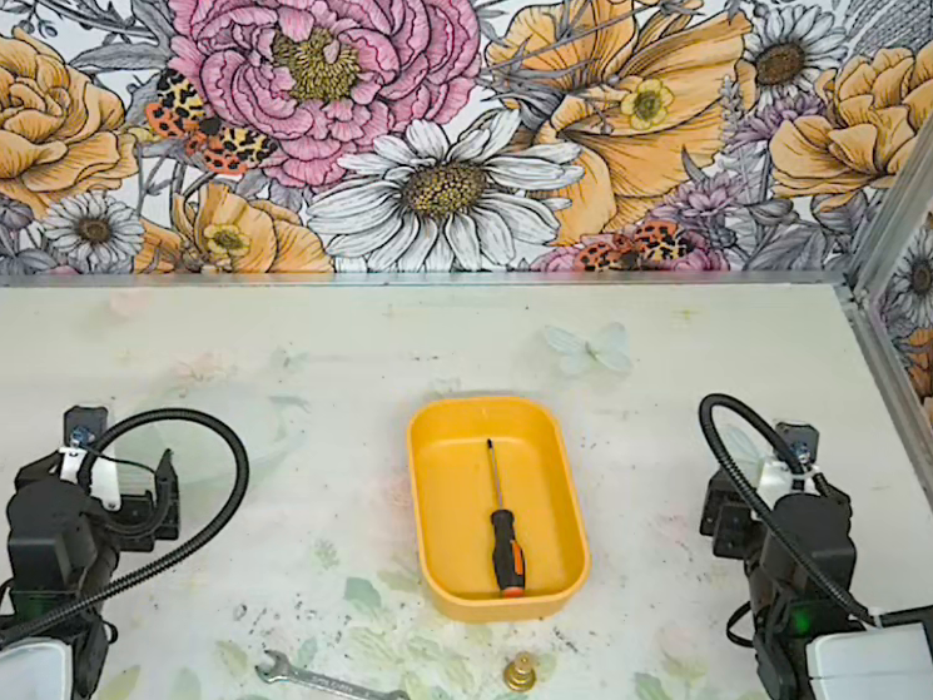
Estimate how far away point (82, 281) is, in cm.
128.4
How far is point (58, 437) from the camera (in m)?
0.778
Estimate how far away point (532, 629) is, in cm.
93.7
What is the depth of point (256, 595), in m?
0.956
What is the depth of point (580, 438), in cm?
108.2
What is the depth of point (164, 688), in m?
0.899
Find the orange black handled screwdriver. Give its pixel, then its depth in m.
(510, 566), 0.945 m
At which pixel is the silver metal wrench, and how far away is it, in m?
(281, 671), 0.904 m
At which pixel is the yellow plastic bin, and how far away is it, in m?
(537, 467), 1.056 m
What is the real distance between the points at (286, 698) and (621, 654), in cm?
32.7
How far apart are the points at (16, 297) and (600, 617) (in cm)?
82.4
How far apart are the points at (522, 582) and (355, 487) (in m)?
0.212
